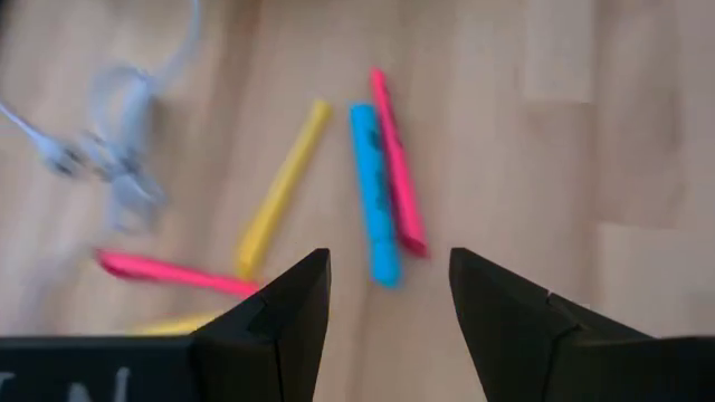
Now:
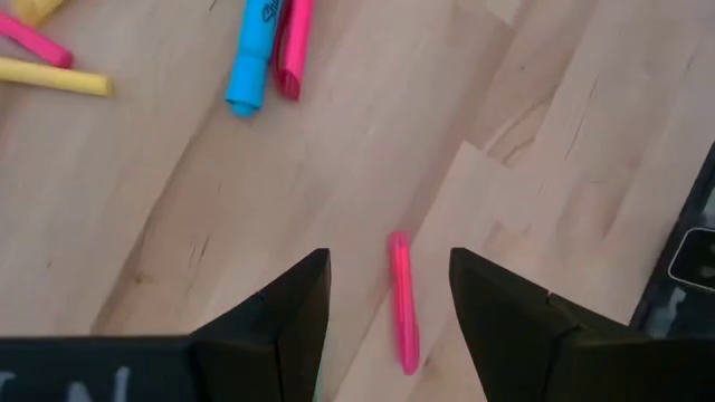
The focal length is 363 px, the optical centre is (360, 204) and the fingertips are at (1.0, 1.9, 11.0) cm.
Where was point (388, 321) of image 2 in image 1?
out of view
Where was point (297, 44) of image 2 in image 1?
[410, 213]
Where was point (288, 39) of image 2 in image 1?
[402, 214]
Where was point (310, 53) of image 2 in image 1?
[423, 214]
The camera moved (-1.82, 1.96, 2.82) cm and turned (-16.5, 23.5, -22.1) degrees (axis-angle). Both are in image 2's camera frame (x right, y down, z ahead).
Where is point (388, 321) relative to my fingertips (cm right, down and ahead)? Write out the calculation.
Match in image 1: out of view, so can't triangulate
Estimated depth ~ 22.4 cm
Right of the camera = (x - centre x) * depth / focal length = (388 - 360) * 22.4 / 363 = 1.7 cm
Down from the camera = (y - centre y) * depth / focal length = (321 - 204) * 22.4 / 363 = 7.2 cm
Offset = (right, down, depth) - fingertips = (1.7, 7.2, 22.4) - (1.0, 1.9, 11.0) = (0.7, 5.3, 11.4) cm
If I closed now, would that point be between the fingertips? no
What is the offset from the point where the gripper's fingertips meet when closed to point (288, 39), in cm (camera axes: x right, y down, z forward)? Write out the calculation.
Match in image 1: (402, 214)
Lens distortion: small
Without the rotation = (402, 214) rotated by (16.5, -23.5, 22.1) degrees = (266, 93)
Parallax in y = 93 - 39 = 54 px
Pixels from centre = 93 - 204 = -111 px
Depth = (focal length * move down - pixels from centre * move ahead) / parallax = (363 * 1.96 - (-111) * 2.82) / 54 = (711.48 - (-313.02)) / 54 = 1024.5 / 54 = 19.0 cm
Right of the camera = (x - centre x) * depth / focal length = (288 - 360) * 19.0 / 363 = -3.8 cm
Down from the camera = (y - centre y) * depth / focal length = (39 - 204) * 19.0 / 363 = -8.6 cm
Offset = (right, down, depth) - fingertips = (-3.8, -8.6, 19.0) - (1.0, 1.9, 11.0) = (-4.8, -10.5, 8.0) cm
If I closed now, would that point be between the fingertips? no
